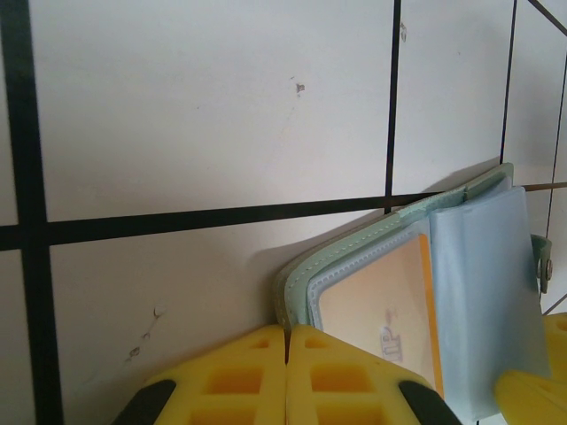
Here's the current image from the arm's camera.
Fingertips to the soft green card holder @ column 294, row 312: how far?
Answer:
It measures 0.4 in.
